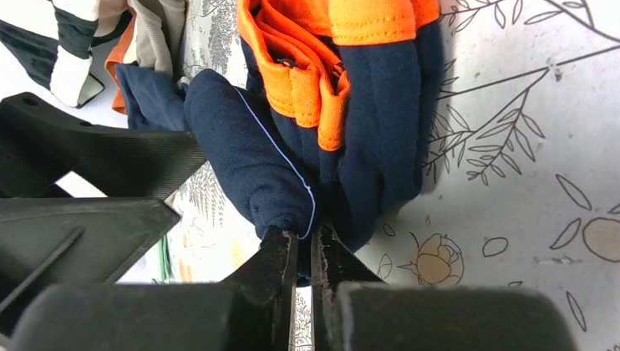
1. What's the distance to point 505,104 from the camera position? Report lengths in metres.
0.090 metres
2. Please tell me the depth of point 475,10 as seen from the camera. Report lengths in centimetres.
9.4 centimetres
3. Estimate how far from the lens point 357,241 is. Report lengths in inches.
5.0 inches
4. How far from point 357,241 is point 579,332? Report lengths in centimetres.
6.5 centimetres
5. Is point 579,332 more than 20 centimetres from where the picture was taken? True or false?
False
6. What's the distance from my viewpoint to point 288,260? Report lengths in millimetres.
94 millimetres
